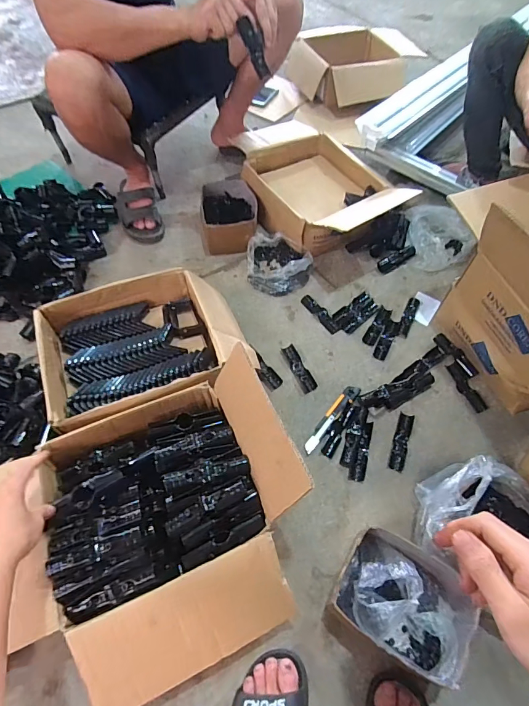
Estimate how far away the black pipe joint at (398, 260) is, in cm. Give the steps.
Edges: (378, 270), (414, 248)
True size ≈ 12.4 cm
Apparent size = √((414 − 378)² + (270 − 248)²) = 42 px
Focal length ≈ 400 px
Depth = focal length × true size ÷ apparent size = 400 × 12.4 ÷ 42 = 118.1 cm
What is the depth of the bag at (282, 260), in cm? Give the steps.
Edges: (278, 233), (278, 297)
True size ≈ 17.1 cm
Apparent size = 297 − 233 = 64 px
Depth = focal length × true size ÷ apparent size = 400 × 17.1 ÷ 64 = 106.9 cm
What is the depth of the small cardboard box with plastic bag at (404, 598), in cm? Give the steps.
Edges: (340, 569), (470, 646)
True size ≈ 24.3 cm
Apparent size = √((470 − 340)² + (646 − 569)²) = 151 px
Depth = focal length × true size ÷ apparent size = 400 × 24.3 ÷ 151 = 64.4 cm
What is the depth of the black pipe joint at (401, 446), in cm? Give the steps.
Edges: (407, 414), (395, 471)
True size ≈ 12.3 cm
Apparent size = √((407 − 395)² + (471 − 414)²) = 58 px
Depth = focal length × true size ÷ apparent size = 400 × 12.3 ÷ 58 = 84.8 cm
